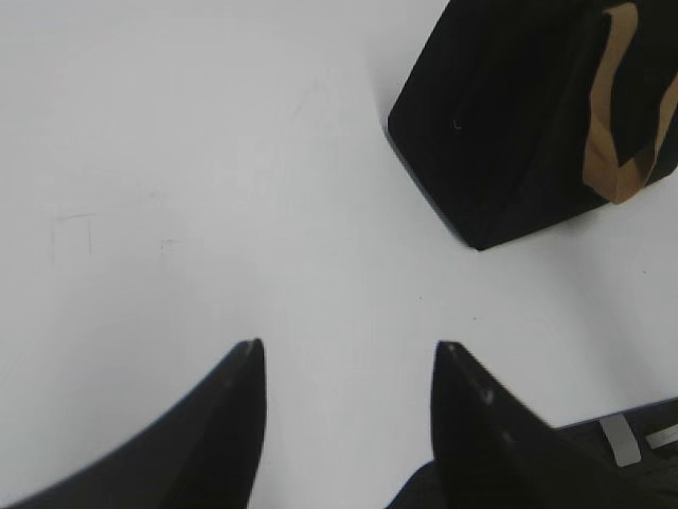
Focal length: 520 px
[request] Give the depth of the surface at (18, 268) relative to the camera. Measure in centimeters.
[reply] Somewhere near 36 centimeters.
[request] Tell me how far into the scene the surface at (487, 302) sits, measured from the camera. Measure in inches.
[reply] Maybe 15 inches.
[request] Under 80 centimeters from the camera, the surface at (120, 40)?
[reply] yes
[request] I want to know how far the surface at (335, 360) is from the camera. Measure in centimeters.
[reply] That's 35 centimeters.
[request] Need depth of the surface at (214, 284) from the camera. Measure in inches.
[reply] Maybe 15 inches.
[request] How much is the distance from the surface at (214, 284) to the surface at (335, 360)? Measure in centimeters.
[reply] Approximately 10 centimeters.
